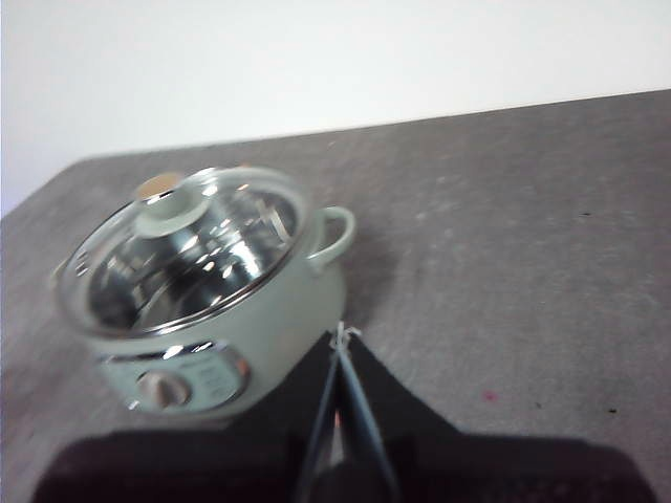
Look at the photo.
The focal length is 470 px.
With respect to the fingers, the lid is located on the left.
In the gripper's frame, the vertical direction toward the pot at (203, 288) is down.
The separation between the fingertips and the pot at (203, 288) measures 16.9 inches.
